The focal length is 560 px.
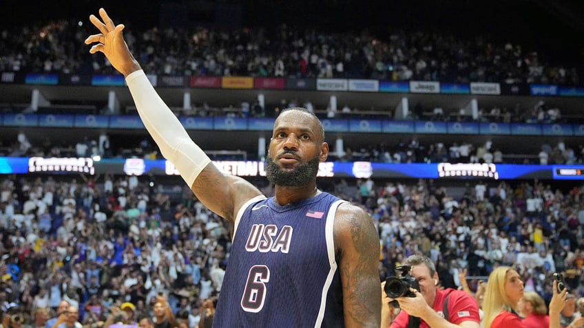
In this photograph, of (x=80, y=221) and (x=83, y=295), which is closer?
(x=83, y=295)

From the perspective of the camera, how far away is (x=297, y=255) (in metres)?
2.15

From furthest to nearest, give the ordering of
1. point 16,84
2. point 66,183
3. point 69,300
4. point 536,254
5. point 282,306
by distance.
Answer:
1. point 16,84
2. point 66,183
3. point 536,254
4. point 69,300
5. point 282,306

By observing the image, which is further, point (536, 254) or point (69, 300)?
point (536, 254)

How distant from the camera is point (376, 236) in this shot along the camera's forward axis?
2.17m

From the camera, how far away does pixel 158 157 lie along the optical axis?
1004 inches

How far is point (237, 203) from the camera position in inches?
99.8

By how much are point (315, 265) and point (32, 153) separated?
25.8 meters

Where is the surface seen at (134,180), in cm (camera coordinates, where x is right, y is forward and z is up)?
(-652, 2336, -69)

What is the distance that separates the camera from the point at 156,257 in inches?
653

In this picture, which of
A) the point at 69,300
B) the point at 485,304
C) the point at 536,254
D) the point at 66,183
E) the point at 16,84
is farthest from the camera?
the point at 16,84

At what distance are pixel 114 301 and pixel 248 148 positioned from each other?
54.1 ft

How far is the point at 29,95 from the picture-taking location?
97.3 feet

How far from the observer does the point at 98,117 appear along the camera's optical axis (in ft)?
89.5

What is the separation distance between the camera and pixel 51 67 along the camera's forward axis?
93.6ft

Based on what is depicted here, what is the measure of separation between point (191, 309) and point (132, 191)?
29.9 feet

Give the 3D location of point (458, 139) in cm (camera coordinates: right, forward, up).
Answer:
(875, 2964, 130)

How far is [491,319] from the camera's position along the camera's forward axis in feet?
13.9

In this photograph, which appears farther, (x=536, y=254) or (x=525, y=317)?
(x=536, y=254)

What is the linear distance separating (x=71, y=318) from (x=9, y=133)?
23.4 m

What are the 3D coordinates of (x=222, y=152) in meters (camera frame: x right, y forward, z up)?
(-3.33, 27.09, 0.56)

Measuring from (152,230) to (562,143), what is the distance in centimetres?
2195

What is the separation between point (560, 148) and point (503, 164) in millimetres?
4582
